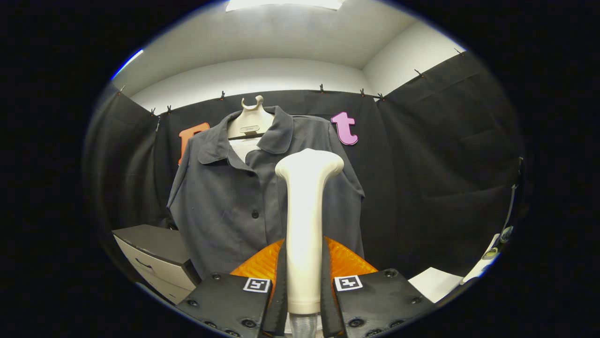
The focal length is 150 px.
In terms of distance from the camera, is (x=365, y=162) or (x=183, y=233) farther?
(x=365, y=162)

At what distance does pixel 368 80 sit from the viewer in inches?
64.28

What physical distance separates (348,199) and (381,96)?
5.151 feet

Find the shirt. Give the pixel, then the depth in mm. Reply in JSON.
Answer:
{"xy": [225, 202], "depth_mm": 327}

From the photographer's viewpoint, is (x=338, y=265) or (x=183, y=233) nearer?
(x=338, y=265)

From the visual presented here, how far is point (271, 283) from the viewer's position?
6.4 centimetres

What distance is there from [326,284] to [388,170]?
1.286 meters

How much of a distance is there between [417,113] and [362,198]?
1202mm

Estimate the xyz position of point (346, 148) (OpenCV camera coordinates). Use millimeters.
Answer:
(326, -237, 1132)

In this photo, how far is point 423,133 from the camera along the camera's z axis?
0.906 meters

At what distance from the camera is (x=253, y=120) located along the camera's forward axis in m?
0.418

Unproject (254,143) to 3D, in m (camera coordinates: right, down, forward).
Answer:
(-0.128, -0.093, 0.376)

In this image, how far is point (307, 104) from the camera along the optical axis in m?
1.161

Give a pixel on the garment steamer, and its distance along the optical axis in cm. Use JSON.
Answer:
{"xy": [306, 220], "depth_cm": 12.5}

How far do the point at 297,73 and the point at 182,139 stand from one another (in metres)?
1.443

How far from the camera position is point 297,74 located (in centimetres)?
139.6

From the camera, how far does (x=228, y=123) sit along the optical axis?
41.1 cm

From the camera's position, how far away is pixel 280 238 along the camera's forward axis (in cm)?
32.0
